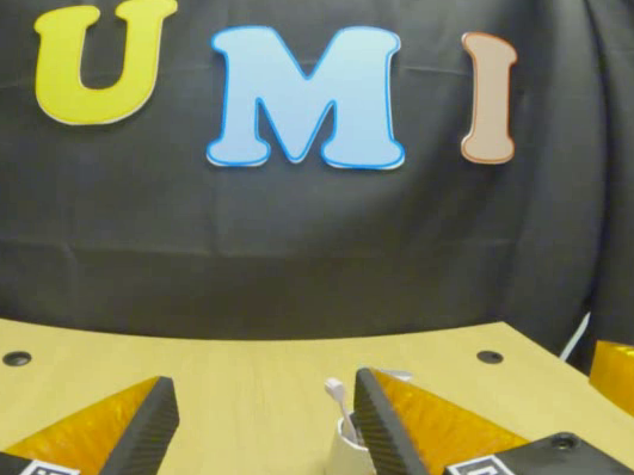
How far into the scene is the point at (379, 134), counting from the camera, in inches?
29.7 inches
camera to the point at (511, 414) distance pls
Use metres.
0.518 metres
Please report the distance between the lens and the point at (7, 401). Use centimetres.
39.2 centimetres
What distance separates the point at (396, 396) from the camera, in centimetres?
12.8 centimetres
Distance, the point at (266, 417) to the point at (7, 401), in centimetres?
41.2 centimetres
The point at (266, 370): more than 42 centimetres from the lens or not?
yes
